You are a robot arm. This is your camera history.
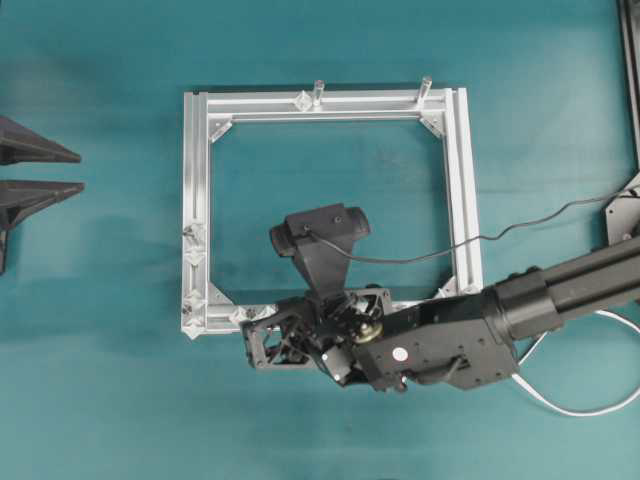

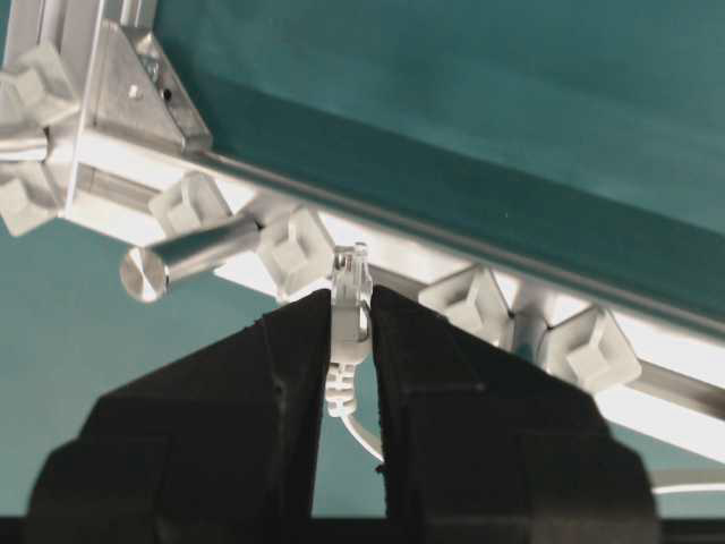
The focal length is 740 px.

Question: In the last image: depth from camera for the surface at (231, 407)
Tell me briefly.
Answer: The camera is 8.5 cm from the surface at (231, 407).

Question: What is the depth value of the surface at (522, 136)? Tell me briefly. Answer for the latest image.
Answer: It's about 21.1 cm away.

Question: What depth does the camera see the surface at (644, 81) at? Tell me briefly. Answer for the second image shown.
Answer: Roughly 20.0 cm.

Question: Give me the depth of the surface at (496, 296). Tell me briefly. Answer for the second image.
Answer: Around 19.0 cm.

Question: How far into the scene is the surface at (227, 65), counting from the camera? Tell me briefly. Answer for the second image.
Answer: Close to 23.2 cm.

